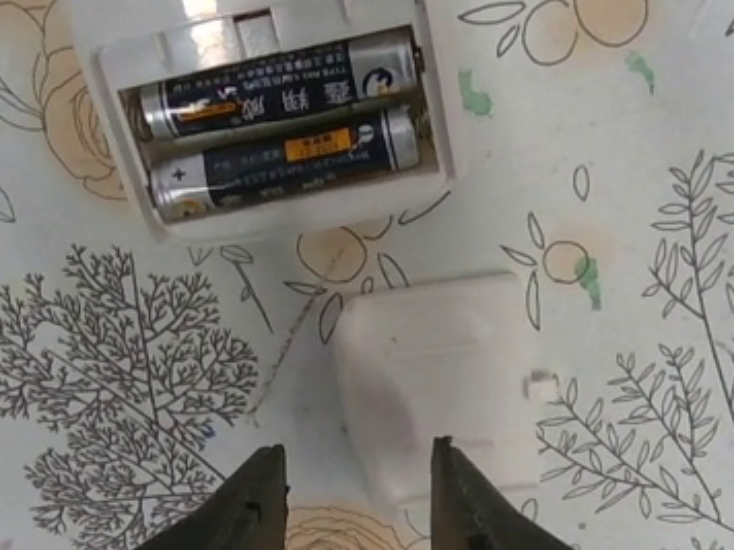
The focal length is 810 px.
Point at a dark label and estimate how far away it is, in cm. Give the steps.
Position in the image: (293, 83)
Opposite edges: (168, 112), (351, 72)
Apparent size = √((351 - 168)² + (112 - 72)²) = 187 px
Actual size ≈ 2.8 cm
Distance = focal length · actual size / apparent size = 810 · 2.8 / 187 = 12.1 cm
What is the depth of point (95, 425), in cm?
16.7
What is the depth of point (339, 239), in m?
0.145
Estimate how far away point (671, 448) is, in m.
0.163
